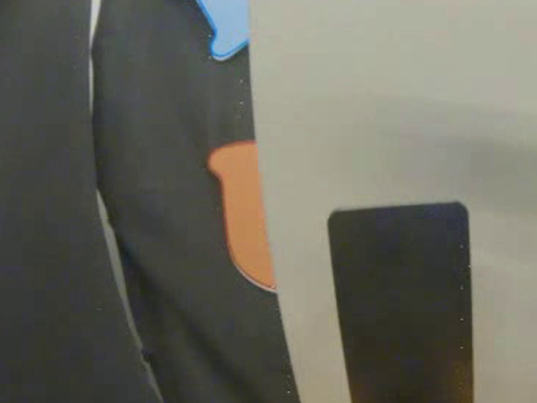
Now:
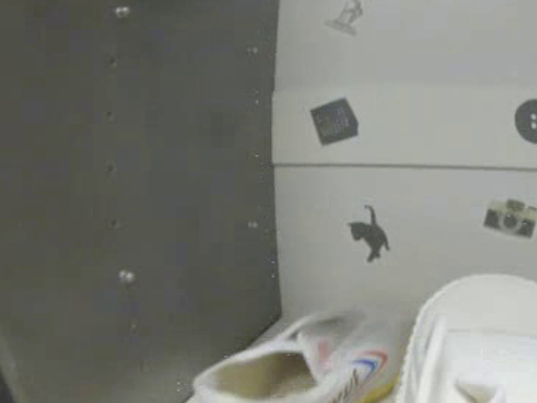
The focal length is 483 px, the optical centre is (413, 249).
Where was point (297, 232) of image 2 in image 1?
hidden
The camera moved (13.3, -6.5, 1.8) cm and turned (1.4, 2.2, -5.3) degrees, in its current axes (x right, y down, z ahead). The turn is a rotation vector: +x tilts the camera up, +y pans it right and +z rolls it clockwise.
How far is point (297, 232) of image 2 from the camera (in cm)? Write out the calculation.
Same point in image 1: hidden, so can't triangulate
Depth by eye ~ 31.4 cm
